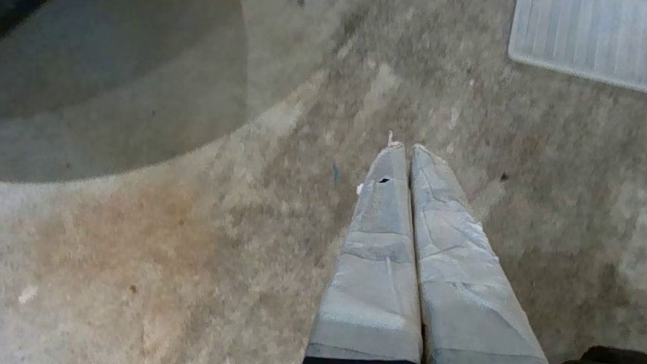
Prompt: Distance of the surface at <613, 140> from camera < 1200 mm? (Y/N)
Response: Y

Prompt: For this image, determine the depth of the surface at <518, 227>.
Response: It's 664 mm away.

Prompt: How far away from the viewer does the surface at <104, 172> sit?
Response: 708 mm, roughly.

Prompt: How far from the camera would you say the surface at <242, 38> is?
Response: That's 744 mm.

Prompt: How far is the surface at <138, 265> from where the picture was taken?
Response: Somewhere near 677 mm.

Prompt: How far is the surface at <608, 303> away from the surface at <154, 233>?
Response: About 651 mm apart.

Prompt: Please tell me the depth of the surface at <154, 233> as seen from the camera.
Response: Maybe 685 mm.

